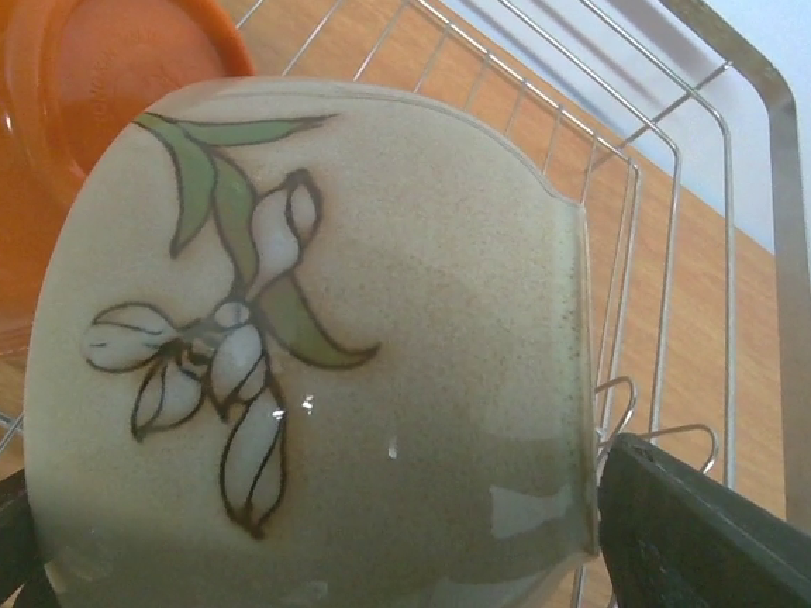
Input: how far do I still have to push forward to be even with the glossy orange bowl at [52, 34]
A) 6.6 inches
B) 2.1 inches
C) 1.2 inches
D) 3.8 inches
Output: C
Input: The glossy orange bowl at [52, 34], left of the hand or right of it?
A) left
B) right
Output: A
Input: Self-check: in my camera frame, up or down to aim at the glossy orange bowl at [52, 34]?
A) up
B) down
Output: A
Input: Measure the gap from the fingertips to the speckled cream bowl at [310, 365].
A) 1.3 inches
B) 0.6 inches
Output: A
